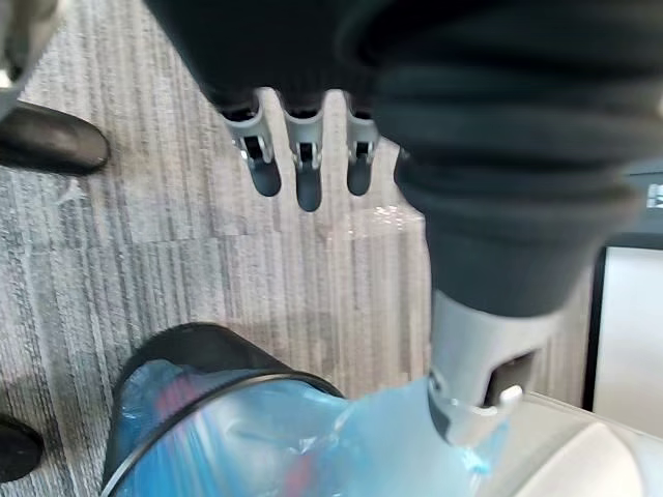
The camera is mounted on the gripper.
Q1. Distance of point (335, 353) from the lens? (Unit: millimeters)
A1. 541 millimeters

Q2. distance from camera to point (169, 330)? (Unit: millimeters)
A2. 410 millimeters

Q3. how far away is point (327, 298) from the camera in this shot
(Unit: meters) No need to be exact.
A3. 0.53 meters

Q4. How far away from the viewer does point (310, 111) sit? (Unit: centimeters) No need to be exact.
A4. 10 centimeters

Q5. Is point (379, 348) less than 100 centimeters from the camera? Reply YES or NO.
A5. YES

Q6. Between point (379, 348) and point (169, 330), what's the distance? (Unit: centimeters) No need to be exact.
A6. 36 centimeters

